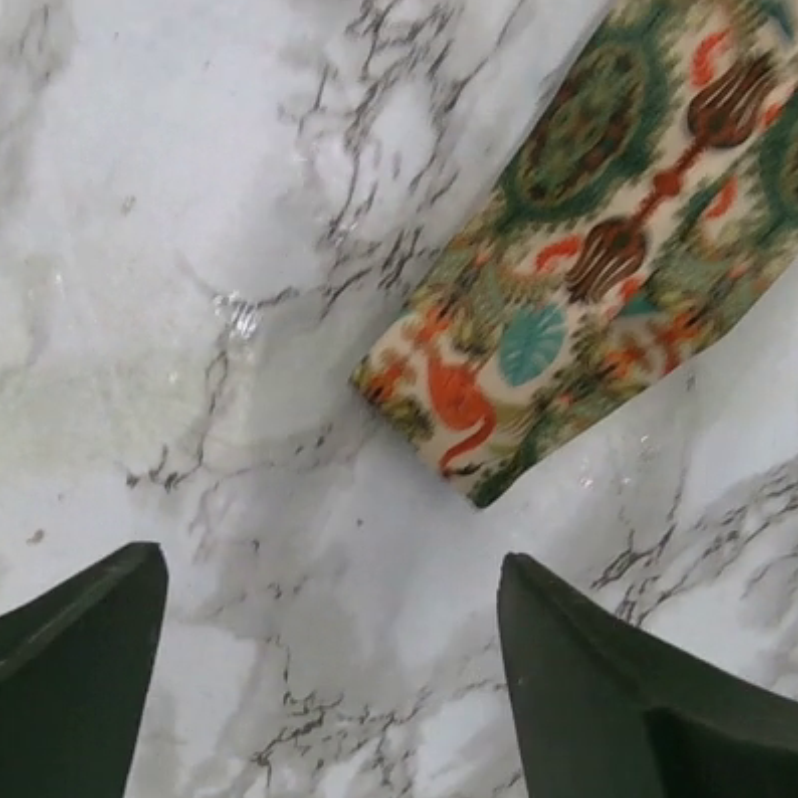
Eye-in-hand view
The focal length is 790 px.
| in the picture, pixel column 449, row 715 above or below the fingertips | below |
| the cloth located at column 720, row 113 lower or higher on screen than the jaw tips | higher |
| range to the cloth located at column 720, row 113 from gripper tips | 0.11 m |
